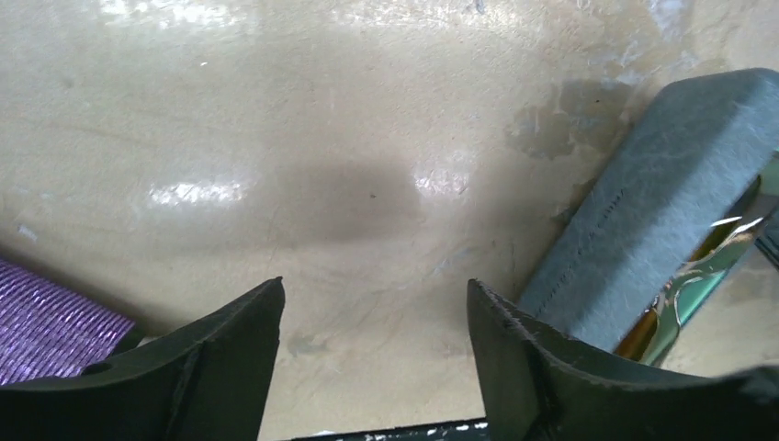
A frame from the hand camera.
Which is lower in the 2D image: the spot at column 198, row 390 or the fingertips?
The spot at column 198, row 390.
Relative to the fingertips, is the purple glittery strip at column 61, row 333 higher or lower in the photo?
Lower.
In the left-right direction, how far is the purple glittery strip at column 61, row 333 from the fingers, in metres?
0.126 metres left.
